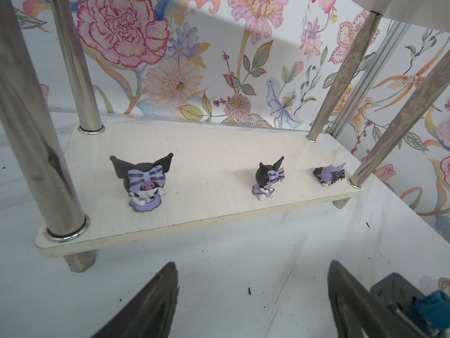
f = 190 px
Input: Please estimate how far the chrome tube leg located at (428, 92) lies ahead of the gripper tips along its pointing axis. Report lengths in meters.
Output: Roughly 0.248 meters
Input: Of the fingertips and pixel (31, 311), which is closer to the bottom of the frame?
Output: Pixel (31, 311)
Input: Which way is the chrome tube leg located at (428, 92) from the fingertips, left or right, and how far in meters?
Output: Right by 0.278 meters
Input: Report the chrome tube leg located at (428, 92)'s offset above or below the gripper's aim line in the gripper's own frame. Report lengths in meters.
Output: Up by 0.049 meters
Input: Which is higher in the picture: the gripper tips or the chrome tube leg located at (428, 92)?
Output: The chrome tube leg located at (428, 92)
